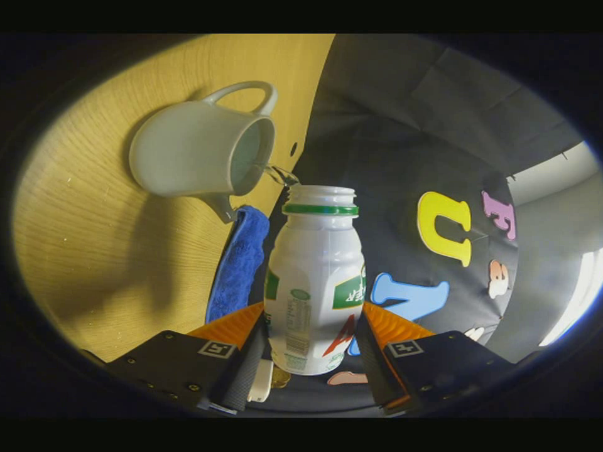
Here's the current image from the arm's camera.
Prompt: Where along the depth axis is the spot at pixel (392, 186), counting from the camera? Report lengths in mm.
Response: About 558 millimeters from the camera.

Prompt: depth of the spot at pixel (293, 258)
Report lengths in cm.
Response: It's roughly 9.3 centimeters from the lens.

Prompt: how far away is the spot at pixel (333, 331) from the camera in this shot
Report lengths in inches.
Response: Depth: 3.7 inches.

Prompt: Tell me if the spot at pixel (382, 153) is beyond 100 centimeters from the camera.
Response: no

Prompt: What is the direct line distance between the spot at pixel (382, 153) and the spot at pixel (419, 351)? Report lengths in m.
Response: Best guess: 0.654 meters.

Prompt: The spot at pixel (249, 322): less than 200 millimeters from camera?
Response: yes

